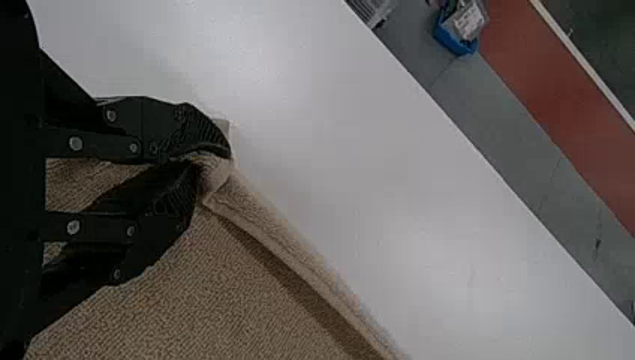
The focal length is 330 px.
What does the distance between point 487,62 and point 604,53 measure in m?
1.206

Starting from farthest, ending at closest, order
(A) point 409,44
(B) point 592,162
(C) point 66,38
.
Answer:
(B) point 592,162
(A) point 409,44
(C) point 66,38

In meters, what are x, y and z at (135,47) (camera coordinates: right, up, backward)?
(-0.112, 0.081, -0.197)

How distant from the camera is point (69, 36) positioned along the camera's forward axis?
185mm

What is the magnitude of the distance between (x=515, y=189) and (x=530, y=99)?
1.839ft

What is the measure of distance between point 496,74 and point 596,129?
792 mm

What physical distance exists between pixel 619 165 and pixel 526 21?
3.246ft

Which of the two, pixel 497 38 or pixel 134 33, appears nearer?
pixel 134 33

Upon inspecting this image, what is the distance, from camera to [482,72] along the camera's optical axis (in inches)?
62.67

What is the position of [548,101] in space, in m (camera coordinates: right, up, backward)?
(1.260, 0.422, -1.749)

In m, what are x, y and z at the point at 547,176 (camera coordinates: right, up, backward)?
(1.128, 0.012, -1.578)

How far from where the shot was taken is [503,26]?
5.800ft

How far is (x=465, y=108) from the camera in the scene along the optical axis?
4.832 ft

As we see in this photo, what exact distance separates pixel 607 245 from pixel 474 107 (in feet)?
3.278

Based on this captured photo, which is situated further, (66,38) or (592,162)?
(592,162)

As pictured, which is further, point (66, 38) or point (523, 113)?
point (523, 113)

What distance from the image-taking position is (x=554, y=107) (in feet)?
5.762

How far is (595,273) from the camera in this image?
1.524m

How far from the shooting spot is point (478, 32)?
1.589 meters

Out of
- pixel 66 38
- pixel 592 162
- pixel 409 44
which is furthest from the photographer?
pixel 592 162

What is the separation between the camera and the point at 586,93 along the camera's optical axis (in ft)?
6.309

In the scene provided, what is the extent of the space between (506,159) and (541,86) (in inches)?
23.80

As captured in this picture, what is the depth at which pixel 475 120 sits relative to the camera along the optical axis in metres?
1.477
